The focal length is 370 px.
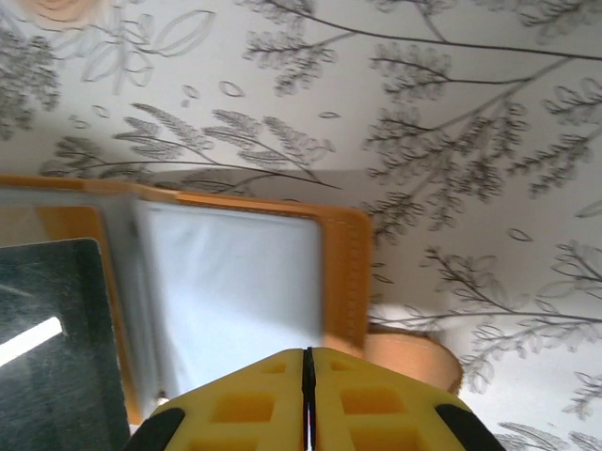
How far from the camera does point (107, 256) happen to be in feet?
0.39

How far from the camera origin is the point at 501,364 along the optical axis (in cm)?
10.5

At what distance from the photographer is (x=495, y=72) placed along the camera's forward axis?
0.09 metres

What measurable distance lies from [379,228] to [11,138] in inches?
5.34

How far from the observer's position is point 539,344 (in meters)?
0.10

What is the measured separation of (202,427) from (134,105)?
0.10 m

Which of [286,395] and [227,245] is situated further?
[227,245]

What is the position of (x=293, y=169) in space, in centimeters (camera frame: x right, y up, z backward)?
(-0.3, 1.6, -10.6)

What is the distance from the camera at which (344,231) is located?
9.5 centimetres

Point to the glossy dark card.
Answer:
[47, 330]

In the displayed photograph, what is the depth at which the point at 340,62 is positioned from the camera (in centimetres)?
9.4

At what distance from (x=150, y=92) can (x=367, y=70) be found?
6.6cm

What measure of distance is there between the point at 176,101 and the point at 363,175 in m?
0.06

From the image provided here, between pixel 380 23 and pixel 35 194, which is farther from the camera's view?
pixel 35 194

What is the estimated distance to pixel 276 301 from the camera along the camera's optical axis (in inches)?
4.17

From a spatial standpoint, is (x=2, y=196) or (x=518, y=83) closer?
(x=518, y=83)

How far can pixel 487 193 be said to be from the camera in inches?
3.66

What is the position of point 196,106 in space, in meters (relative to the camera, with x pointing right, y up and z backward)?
(-0.032, 0.035, -0.109)
